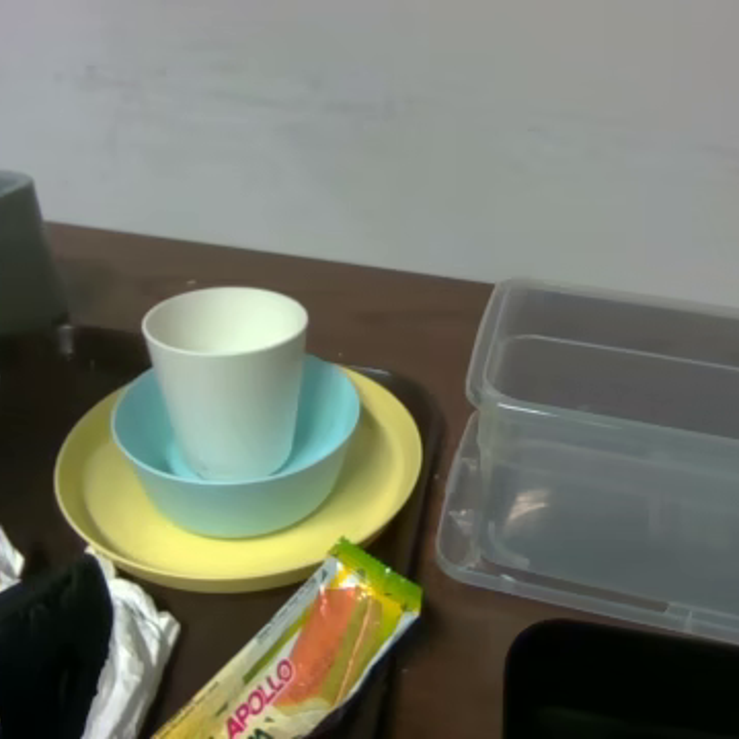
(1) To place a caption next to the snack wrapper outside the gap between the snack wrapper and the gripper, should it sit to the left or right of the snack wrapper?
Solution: left
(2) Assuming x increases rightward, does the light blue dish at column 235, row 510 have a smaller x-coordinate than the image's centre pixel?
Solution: yes
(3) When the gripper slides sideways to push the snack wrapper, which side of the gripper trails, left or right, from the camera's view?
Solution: right
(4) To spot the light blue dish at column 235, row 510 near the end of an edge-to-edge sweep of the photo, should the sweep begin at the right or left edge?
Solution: right
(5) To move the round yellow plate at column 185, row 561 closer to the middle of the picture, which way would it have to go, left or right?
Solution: right
